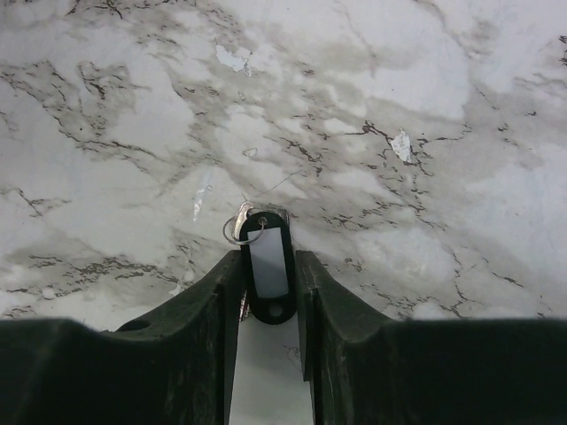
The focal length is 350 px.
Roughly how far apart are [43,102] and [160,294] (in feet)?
0.345

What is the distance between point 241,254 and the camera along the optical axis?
0.150m

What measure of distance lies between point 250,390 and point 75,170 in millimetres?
127

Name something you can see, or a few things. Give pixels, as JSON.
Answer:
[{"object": "keyring", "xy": [268, 266]}]

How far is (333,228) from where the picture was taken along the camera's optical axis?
15.3 cm

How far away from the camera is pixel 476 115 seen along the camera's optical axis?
15.1cm

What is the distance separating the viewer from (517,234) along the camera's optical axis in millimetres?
149

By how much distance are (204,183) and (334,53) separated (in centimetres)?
8.2

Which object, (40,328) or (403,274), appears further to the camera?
(403,274)

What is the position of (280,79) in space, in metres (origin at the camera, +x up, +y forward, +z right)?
(0.060, 0.156, -0.002)

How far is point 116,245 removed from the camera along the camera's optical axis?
15.8cm

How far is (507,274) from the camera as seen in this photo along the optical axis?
14.9 centimetres

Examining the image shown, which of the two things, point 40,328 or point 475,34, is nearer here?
point 40,328

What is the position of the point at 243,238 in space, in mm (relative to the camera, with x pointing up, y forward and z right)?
(-10, 150, -18)

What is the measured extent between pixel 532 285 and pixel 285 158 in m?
0.120

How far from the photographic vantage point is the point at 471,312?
14.9 cm

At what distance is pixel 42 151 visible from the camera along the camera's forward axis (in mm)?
161
